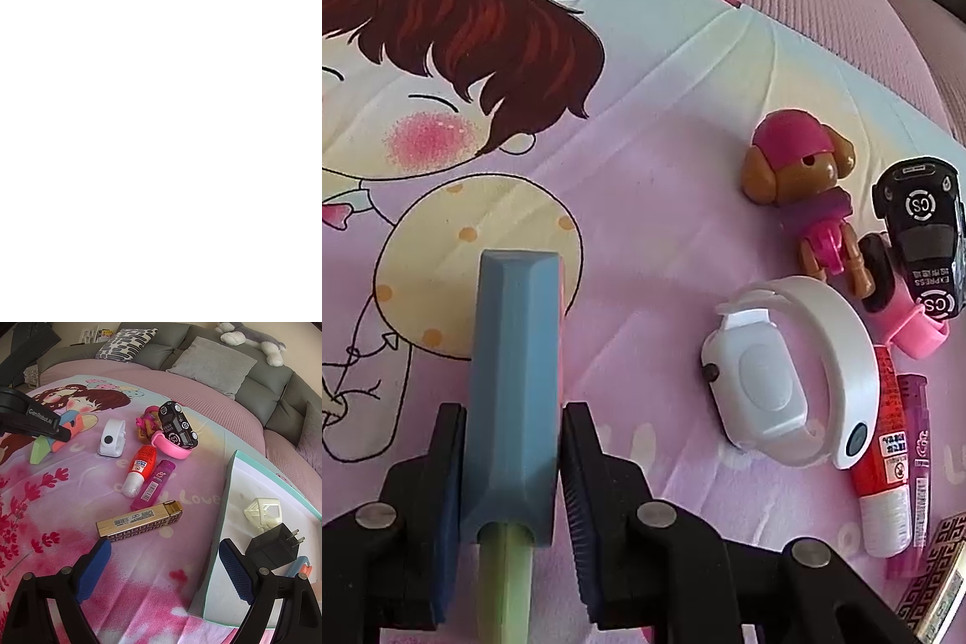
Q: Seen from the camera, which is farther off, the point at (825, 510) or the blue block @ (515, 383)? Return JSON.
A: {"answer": "point at (825, 510)"}
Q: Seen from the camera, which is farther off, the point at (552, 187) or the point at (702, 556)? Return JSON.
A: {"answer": "point at (552, 187)"}
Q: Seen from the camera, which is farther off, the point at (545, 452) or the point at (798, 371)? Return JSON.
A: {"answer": "point at (798, 371)"}
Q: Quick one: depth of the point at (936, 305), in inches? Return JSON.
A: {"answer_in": 7.1}
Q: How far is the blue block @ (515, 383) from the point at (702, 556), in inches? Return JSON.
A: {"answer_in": 2.0}
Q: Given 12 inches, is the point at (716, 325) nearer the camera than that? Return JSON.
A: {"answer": true}
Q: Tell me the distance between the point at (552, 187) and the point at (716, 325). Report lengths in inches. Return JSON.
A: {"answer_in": 2.8}
